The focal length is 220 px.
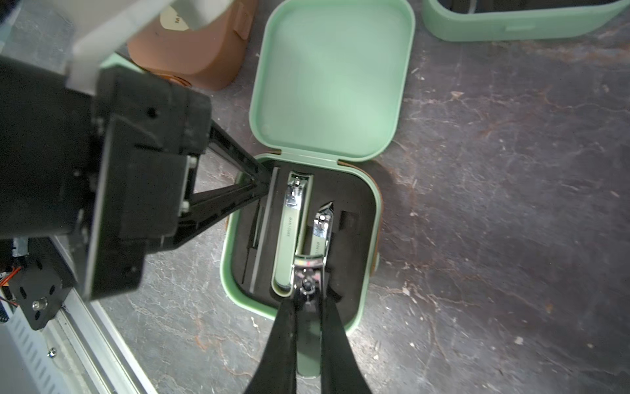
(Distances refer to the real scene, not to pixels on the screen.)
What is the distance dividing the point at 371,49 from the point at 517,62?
3.62 inches

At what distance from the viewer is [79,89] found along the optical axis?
7.4cm

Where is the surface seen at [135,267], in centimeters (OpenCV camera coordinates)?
(-5.6, 2.3, 7.1)

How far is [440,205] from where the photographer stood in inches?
5.77

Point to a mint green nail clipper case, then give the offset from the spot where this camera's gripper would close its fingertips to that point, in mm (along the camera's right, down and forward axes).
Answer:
(357, 317), offset (30, 25, 47)

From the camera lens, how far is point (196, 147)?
3.11 inches

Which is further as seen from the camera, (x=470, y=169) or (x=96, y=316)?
(x=96, y=316)

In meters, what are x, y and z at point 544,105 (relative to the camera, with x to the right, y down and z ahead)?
(0.144, -0.049, 0.135)

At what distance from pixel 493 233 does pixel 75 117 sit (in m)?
0.207

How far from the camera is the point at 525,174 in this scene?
0.135 meters

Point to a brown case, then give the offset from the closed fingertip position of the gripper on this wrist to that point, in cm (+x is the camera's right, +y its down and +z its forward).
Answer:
(191,45), offset (-9.8, -16.2, 8.5)

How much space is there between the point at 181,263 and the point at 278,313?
15.8cm

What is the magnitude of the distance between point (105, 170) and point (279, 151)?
10.9 centimetres

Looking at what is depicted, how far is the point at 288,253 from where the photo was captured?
0.528 feet

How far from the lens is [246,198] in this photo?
15.0 cm

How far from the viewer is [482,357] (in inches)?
5.29

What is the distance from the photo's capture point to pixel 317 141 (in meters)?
0.168

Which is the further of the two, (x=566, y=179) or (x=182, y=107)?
(x=566, y=179)
